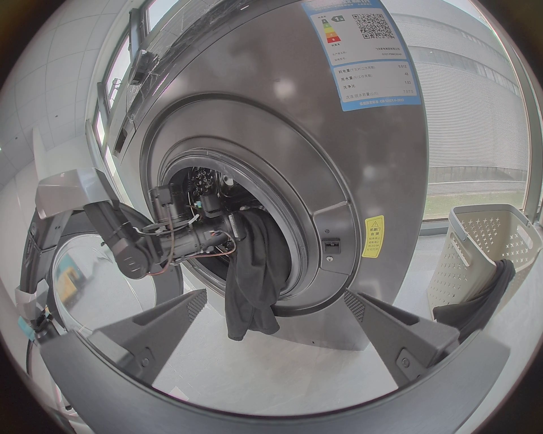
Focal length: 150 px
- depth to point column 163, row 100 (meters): 0.133
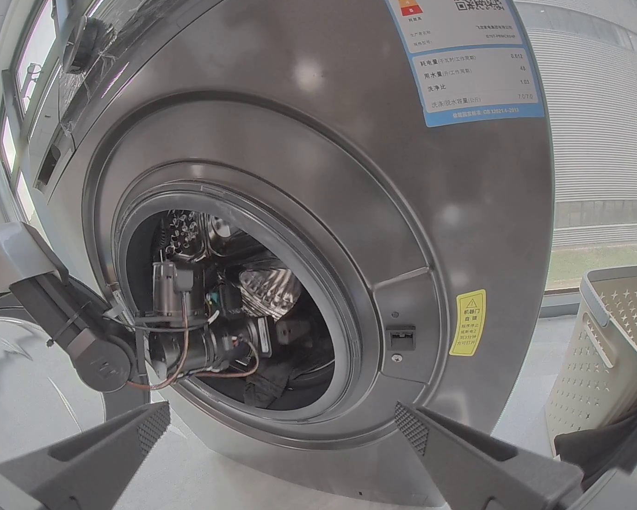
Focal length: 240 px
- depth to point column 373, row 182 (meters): 0.132
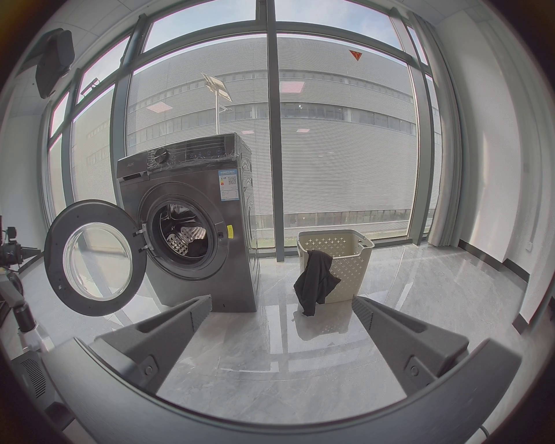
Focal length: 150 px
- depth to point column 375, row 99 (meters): 0.930
